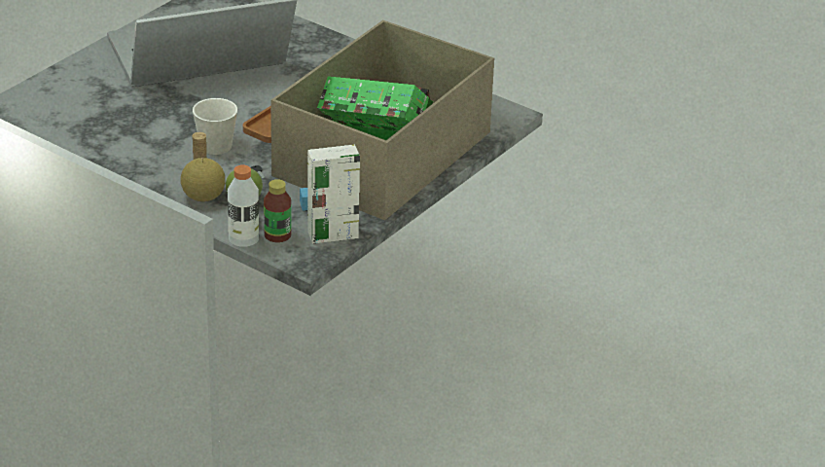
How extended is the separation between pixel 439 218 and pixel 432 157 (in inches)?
47.70

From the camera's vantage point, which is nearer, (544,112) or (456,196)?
(456,196)

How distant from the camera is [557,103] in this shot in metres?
5.594

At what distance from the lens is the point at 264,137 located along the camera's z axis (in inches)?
159.05

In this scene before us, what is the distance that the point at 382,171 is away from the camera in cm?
377.8

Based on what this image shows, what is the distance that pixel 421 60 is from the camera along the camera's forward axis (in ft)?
13.461

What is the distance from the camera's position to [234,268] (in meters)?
4.924

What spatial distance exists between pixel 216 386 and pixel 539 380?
1253mm

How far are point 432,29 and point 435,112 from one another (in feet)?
6.818

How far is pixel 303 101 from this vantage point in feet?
12.935

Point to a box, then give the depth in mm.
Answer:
(372,103), 3912 mm

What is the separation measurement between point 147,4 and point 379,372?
5.969 feet

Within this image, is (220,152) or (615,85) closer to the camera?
(220,152)

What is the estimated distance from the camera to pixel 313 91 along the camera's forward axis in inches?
156.10

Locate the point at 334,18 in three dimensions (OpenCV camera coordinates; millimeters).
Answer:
(-226, -619, 5945)

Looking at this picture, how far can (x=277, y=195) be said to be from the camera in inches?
146.39

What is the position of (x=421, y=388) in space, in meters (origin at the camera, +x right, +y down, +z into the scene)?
(0.020, 0.344, 4.570)

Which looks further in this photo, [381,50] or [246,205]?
[381,50]
